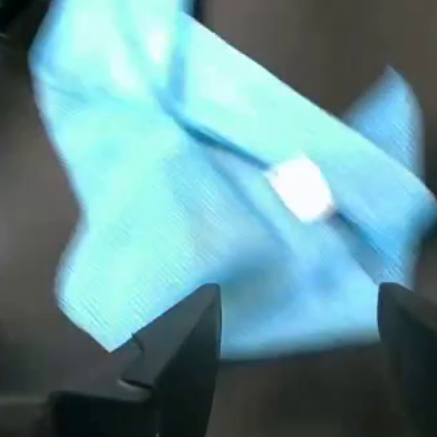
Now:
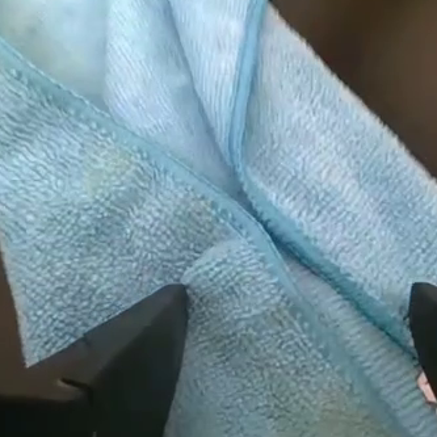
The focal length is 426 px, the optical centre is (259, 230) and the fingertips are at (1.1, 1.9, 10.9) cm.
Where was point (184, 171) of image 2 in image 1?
[144, 115]
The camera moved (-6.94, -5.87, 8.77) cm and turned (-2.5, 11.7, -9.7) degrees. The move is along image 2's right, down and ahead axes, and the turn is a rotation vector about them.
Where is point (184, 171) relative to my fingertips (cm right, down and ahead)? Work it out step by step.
Same point in image 1: (144, 115)
Lens distortion: small
Corrected for the turn = (144, 115) rotated by (2.5, -11.7, 9.7) degrees = (67, 58)
Shift in x = 67 - 184 = -117 px
Pixels from centre = 67 - 259 = -192 px
Depth = (focal length * move right - pixels from centre * move ahead) / shift = (426 * (-6.94) - (-192) * 8.77) / (-117) = (-2956.44 - (-1683.84)) / (-117) = -1272.6 / (-117) = 10.9 cm
Right of the camera = (x - centre x) * depth / focal length = (184 - 259) * 10.9 / 426 = -1.9 cm
Down from the camera = (y - centre y) * depth / focal length = (171 - 230) * 10.9 / 426 = -1.5 cm
From the fingertips = (right, down, depth) - fingertips = (-1.9, -1.5, 10.9) - (1.1, 1.9, 10.9) = (-3.0, -3.4, 0.0) cm
Would the fingertips close on that exact spot? no
